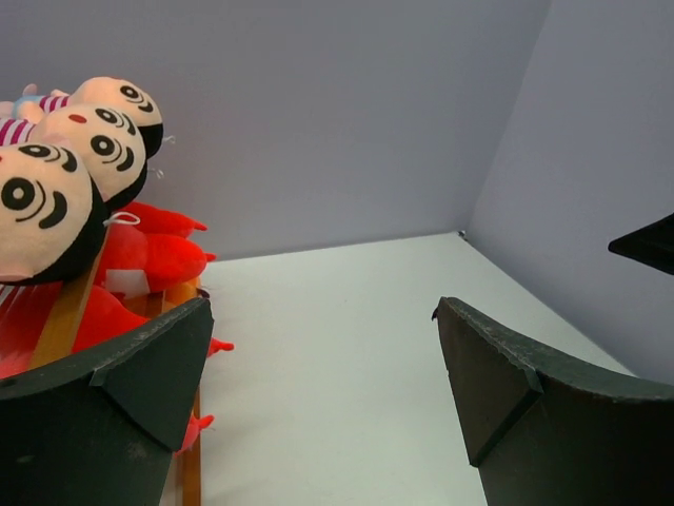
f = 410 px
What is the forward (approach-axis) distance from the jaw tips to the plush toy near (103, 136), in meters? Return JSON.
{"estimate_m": 0.255}
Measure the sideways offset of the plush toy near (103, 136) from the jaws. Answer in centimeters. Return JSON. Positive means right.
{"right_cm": -21.8}
